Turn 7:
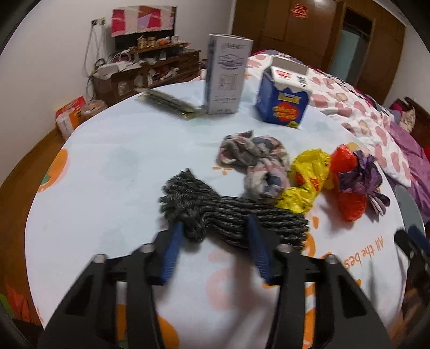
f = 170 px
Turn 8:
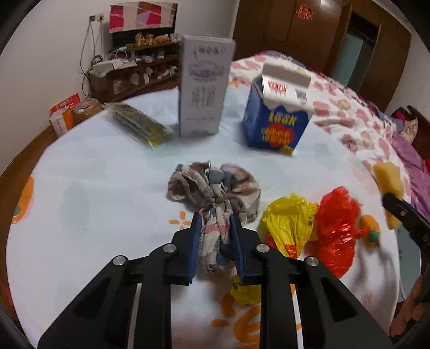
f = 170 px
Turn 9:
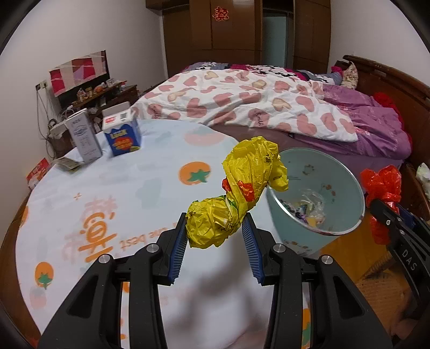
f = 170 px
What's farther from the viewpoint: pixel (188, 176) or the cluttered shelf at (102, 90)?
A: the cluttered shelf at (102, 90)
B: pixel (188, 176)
A
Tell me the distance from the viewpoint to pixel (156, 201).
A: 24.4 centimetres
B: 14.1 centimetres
A
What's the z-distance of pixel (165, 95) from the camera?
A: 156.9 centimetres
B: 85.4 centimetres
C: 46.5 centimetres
B
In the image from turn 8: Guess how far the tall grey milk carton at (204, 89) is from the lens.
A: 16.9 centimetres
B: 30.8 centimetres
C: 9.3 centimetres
A
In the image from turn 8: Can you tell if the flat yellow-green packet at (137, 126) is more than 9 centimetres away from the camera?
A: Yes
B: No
A
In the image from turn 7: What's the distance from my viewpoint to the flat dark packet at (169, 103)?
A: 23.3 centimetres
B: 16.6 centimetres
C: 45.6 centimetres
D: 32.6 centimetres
A
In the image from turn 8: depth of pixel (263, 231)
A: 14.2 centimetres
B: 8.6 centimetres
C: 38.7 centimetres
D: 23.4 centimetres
A
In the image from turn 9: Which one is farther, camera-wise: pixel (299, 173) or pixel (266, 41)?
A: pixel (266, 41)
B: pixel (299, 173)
A
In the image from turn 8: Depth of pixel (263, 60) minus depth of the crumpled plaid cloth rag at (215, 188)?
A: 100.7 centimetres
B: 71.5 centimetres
B
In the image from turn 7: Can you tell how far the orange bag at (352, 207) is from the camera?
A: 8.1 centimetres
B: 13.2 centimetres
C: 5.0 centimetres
B
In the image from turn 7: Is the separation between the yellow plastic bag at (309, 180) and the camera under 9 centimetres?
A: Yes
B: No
B
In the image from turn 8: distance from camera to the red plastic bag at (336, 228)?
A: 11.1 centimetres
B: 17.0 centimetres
A
